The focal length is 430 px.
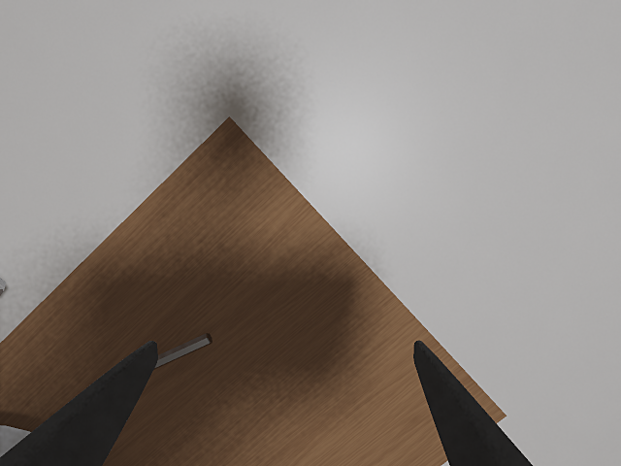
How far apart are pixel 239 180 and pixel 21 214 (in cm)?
13.1

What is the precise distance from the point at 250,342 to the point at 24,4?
0.748 ft

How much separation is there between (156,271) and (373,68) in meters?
0.17

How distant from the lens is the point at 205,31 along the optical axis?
0.23 metres

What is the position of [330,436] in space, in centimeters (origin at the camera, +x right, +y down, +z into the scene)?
(1.3, 13.4, 28.5)

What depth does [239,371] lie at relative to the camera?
10.84 inches

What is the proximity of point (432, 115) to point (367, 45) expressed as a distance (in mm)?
53

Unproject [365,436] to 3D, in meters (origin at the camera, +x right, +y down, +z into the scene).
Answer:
(0.036, 0.134, 0.284)

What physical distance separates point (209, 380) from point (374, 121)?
190mm

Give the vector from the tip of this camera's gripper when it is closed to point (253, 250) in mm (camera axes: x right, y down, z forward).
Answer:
(-25, -30, 110)

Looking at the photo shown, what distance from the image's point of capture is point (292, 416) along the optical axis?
28.2 cm

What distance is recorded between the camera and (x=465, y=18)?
0.23 m

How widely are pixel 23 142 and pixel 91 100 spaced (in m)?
0.05

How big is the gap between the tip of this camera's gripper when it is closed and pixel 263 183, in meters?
0.12

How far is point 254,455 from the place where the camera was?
288mm

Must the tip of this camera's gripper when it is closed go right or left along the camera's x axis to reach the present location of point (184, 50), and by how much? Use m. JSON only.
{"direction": "left", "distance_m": 0.060}

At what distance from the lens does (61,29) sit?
235 mm

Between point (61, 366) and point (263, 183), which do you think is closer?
point (263, 183)

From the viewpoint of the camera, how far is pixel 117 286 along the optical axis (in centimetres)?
26.4

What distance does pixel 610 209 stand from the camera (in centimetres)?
25.4

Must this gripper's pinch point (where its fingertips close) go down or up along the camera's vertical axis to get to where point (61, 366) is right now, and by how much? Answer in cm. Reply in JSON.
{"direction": "down", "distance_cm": 4.4}

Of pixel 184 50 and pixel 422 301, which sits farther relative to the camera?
pixel 422 301

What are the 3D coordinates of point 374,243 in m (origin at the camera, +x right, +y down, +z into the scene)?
(0.038, 0.006, 0.259)

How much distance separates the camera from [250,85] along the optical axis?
24.1 centimetres
